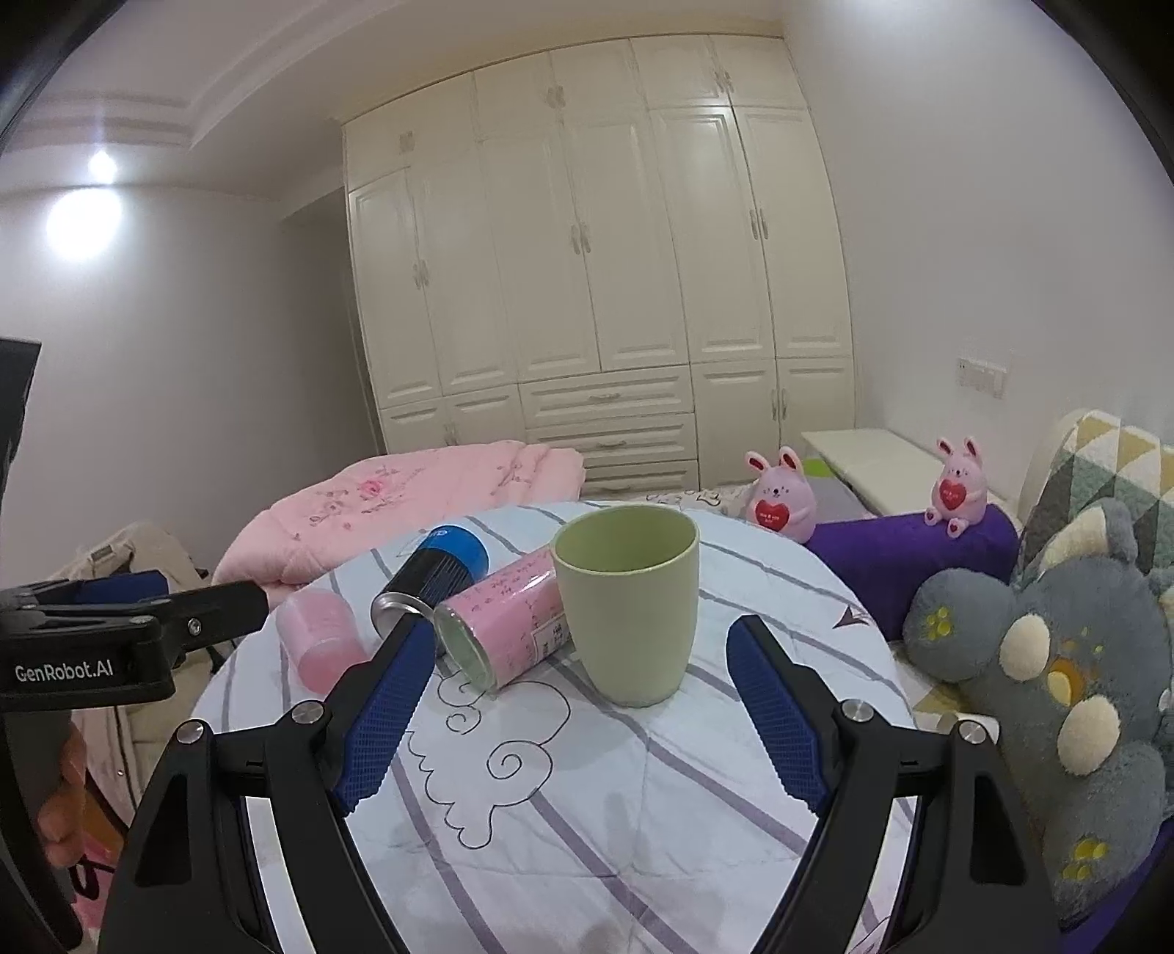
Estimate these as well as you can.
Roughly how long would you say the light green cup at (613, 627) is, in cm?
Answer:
11.7
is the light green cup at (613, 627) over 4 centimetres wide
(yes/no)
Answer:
Yes
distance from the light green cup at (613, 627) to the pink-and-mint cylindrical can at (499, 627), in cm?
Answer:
7.6
